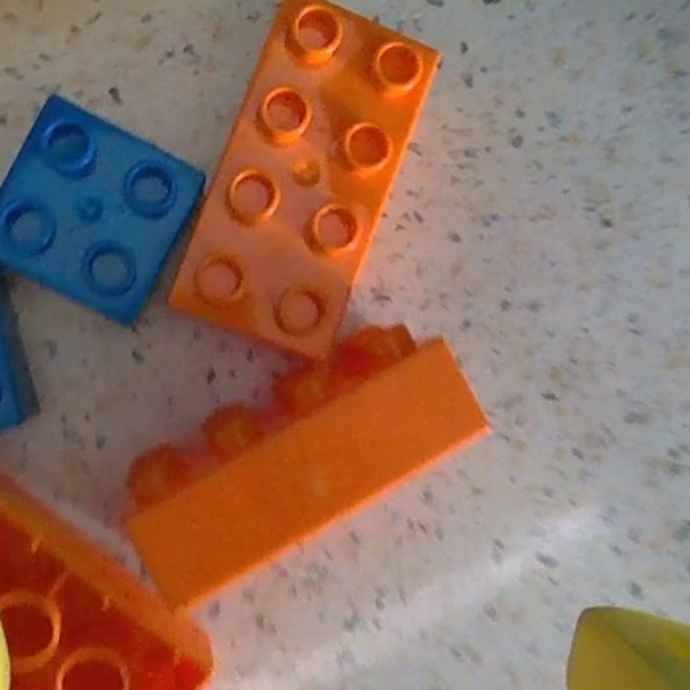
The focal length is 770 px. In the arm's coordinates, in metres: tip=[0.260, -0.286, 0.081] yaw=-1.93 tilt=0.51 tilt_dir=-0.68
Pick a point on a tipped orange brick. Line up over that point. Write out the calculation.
Tipped orange brick: pixel (305, 463)
Spot straight below the gripper: (249, 568)
Gap right in the image ≈ 0.009 m
Gap up in the image ≈ 0.017 m
Image right, in the arm's axes = (cos(yaw), sin(yaw)) = (cos(-1.93), sin(-1.93)) = (-0.352, -0.936)
Image up, in the arm's axes = (-sin(yaw), cos(yaw)) = (0.936, -0.352)
Move = gap right × image right + gap up × image up = 0.009 × (-0.352, -0.936) + 0.017 × (0.936, -0.352) = (0.013, -0.014) m
Goal = tip + move = (0.260, -0.286) + (0.013, -0.014) = (0.273, -0.300) m
Distance to move = √(0.013² + (-0.014)²) = 0.019 m
Already lined up (within 0.02 m)? 0.019 < 0.02, so yes
